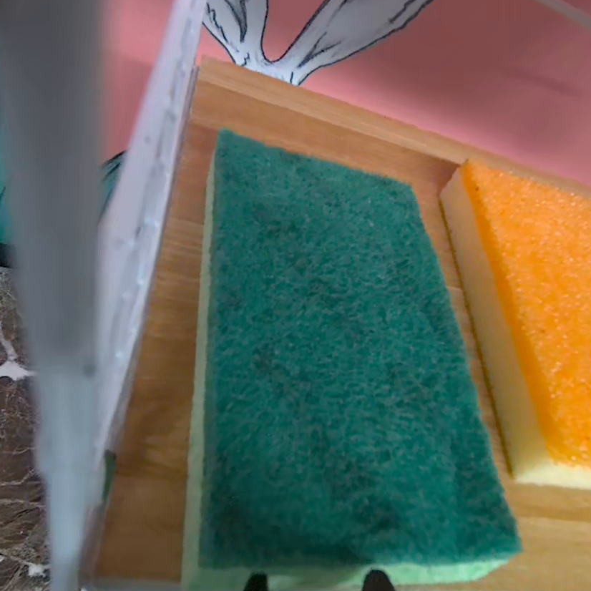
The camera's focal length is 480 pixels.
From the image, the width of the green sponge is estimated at 7cm.
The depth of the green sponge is 12cm.
